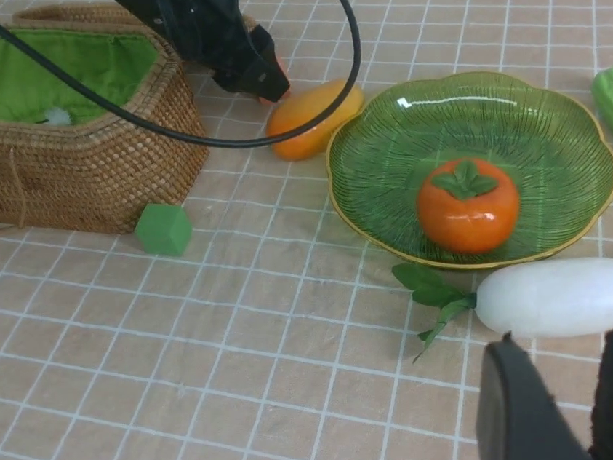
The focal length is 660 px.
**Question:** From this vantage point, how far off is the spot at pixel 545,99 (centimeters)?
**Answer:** approx. 62.7 cm

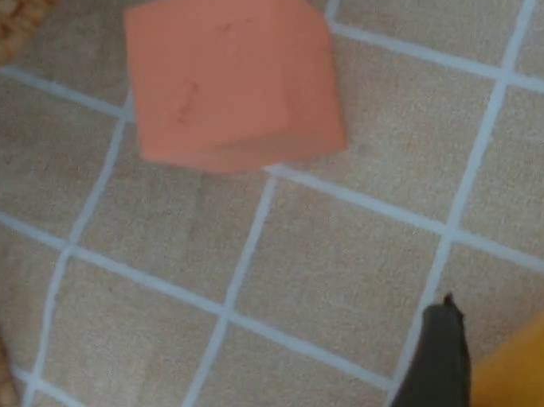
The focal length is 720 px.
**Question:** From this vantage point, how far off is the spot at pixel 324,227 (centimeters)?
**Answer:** approx. 18.4 cm

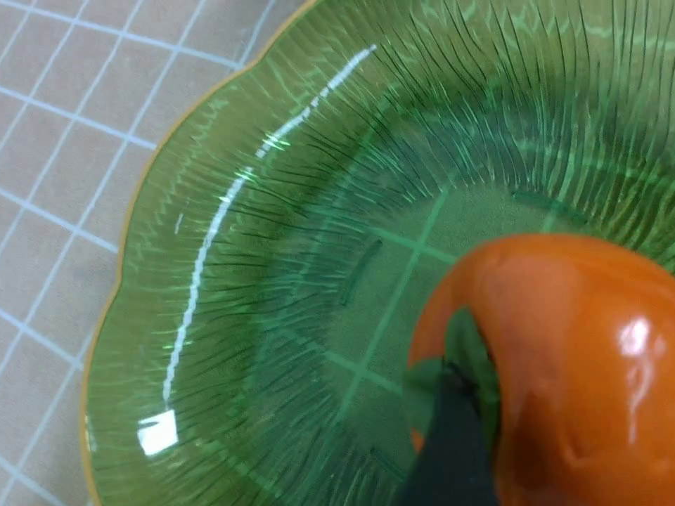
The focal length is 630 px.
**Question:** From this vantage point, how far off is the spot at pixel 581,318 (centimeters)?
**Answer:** approx. 10.9 cm

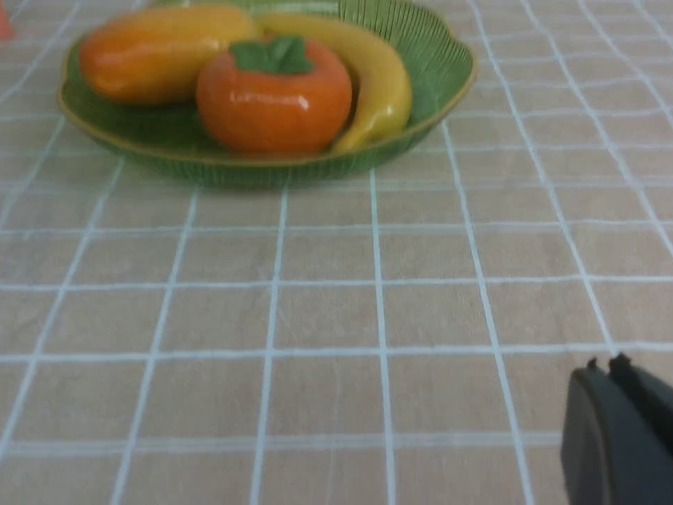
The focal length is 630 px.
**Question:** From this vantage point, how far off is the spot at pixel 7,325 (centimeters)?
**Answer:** approx. 28.3 cm

